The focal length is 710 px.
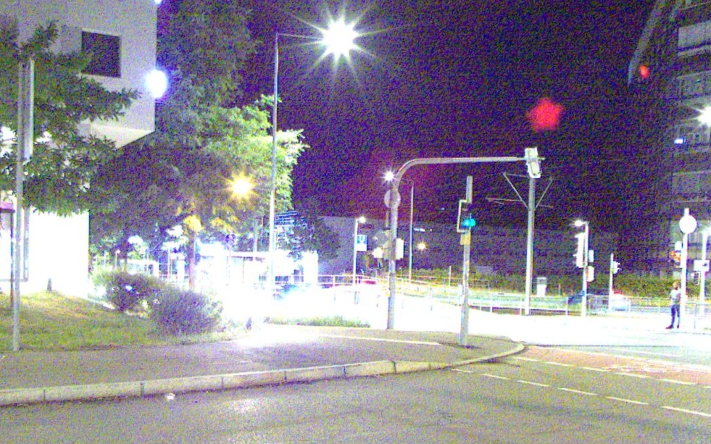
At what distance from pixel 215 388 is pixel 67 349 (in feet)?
8.09

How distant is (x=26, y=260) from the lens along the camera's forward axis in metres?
19.4

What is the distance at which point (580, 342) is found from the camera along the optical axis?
1676 centimetres

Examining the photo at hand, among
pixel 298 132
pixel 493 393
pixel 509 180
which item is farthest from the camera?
pixel 509 180

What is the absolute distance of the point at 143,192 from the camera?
3123 cm

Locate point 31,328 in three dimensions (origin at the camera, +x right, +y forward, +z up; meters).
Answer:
(-5.03, 10.40, -1.58)

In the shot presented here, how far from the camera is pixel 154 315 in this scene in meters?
11.8

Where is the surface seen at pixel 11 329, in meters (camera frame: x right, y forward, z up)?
(-5.46, 10.57, -1.62)

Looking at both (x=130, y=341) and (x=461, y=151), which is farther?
(x=461, y=151)

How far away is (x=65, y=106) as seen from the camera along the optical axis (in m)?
13.6

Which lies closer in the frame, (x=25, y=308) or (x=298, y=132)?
(x=25, y=308)

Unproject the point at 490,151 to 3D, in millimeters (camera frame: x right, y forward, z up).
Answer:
(4371, 25321, 2232)

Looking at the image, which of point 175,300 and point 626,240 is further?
point 626,240

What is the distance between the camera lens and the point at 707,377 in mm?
11331

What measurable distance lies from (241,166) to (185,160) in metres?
3.00

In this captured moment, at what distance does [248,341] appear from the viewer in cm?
1084

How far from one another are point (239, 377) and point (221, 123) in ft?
78.6

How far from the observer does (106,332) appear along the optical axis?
1077cm

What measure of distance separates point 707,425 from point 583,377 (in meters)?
3.22

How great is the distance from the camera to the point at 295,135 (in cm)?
3311

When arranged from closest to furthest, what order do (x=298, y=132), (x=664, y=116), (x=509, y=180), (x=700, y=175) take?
(x=298, y=132) < (x=509, y=180) < (x=700, y=175) < (x=664, y=116)

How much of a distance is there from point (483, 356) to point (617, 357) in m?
2.38

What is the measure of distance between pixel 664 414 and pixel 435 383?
8.25ft
